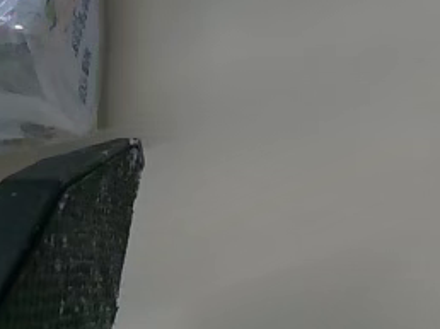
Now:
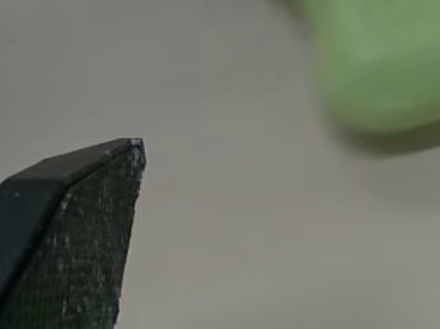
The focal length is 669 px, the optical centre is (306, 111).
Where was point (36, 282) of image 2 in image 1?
on the gripper
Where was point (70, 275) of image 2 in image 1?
on the gripper
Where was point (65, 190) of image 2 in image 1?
on the gripper
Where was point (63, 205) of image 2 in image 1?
on the gripper
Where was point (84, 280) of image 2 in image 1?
on the gripper
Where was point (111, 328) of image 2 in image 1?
on the gripper
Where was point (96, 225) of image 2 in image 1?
on the gripper
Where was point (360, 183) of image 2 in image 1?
hidden
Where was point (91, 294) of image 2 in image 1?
on the gripper
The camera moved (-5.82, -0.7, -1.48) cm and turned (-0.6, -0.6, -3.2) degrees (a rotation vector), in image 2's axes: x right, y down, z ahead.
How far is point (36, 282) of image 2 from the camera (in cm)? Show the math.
Match in image 1: it moves with the camera, so can't triangulate
Estimated depth ≈ 6.5 cm
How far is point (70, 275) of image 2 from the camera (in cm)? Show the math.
Match in image 1: it moves with the camera, so can't triangulate
Estimated depth ≈ 7.4 cm
